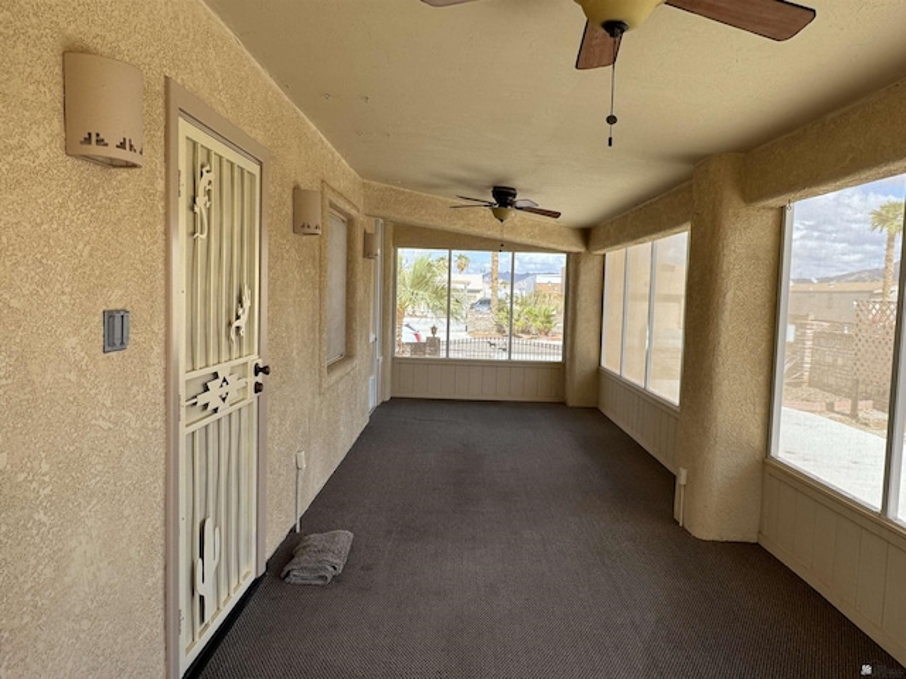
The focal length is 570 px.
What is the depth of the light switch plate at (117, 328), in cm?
158.6
